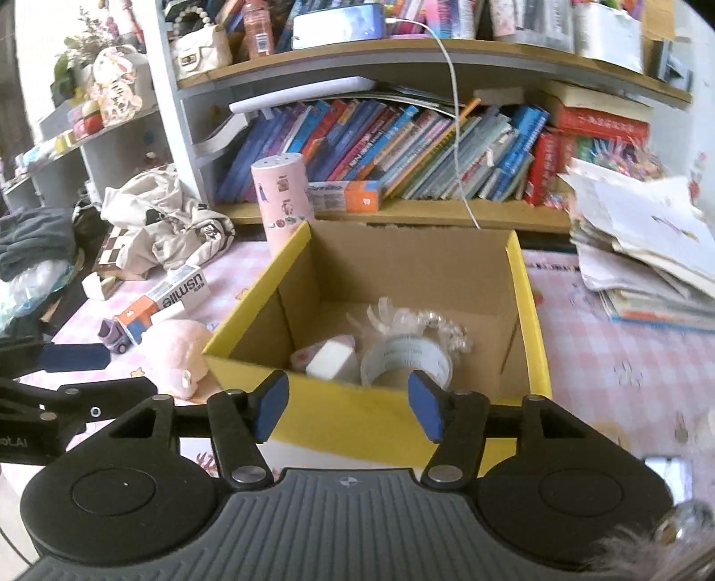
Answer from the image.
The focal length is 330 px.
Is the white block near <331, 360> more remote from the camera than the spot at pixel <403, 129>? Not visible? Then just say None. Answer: No
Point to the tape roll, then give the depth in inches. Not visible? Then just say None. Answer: <405, 360>, 13 in
